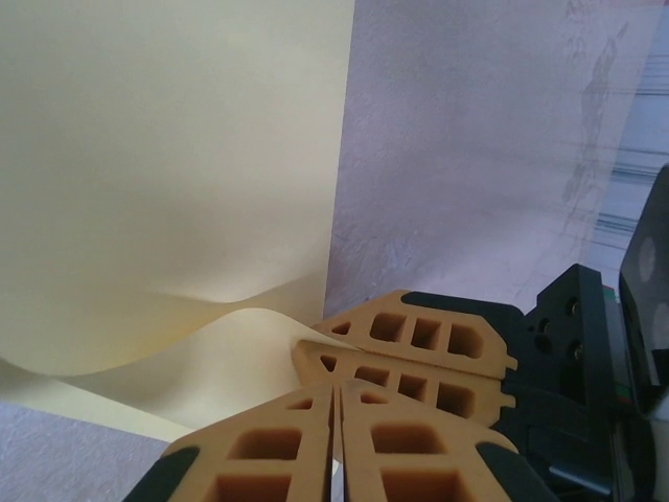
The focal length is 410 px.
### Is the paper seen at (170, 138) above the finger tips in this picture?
yes

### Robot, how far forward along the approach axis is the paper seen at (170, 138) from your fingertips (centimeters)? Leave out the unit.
2.8

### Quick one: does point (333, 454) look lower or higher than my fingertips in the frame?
lower

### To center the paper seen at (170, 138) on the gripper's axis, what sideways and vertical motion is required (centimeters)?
left 3.9 and up 5.3

